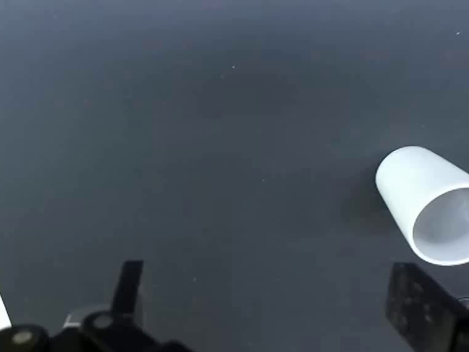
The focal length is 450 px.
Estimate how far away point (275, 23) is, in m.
0.465
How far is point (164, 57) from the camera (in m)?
0.489
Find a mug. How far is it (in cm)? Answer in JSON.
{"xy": [452, 209], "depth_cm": 48.3}
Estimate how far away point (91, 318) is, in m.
0.116
